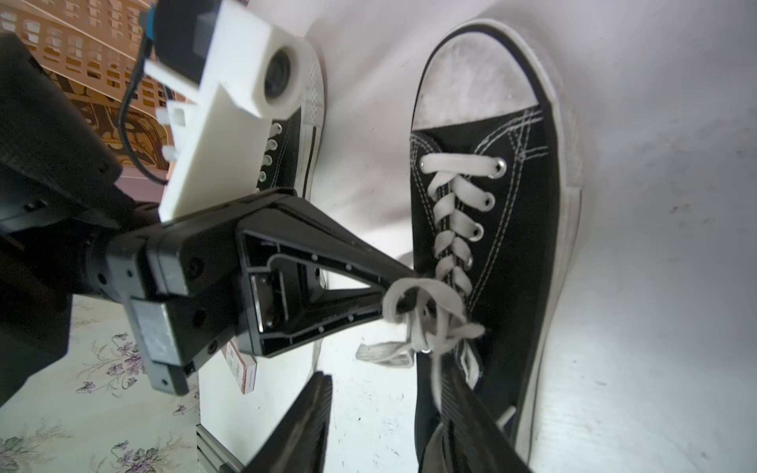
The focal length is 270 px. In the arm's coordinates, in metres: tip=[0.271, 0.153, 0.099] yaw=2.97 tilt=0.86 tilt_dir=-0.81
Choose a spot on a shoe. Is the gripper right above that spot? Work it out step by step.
Shoe: pixel (495, 164)
Going straight down, the gripper lands at: (457, 341)
Gap right in the picture ≈ 0.016 m
Gap up in the picture ≈ 0.084 m
Picture right, in the arm's axes = (cos(yaw), sin(yaw)) = (cos(2.97), sin(2.97)) = (-0.985, 0.171)
Picture up, in the arm's axes = (-sin(yaw), cos(yaw)) = (-0.171, -0.985)
Move = gap right × picture right + gap up × picture up = 0.016 × (-0.985, 0.171) + 0.084 × (-0.171, -0.985) = (-0.030, -0.080) m
New position = tip + move = (0.271, 0.153) + (-0.030, -0.080) = (0.241, 0.073) m
Distance to move = √((-0.030)² + (-0.080)²) = 0.085 m
Lined up (within 0.02 m)? 0.085 ≥ 0.02, so no
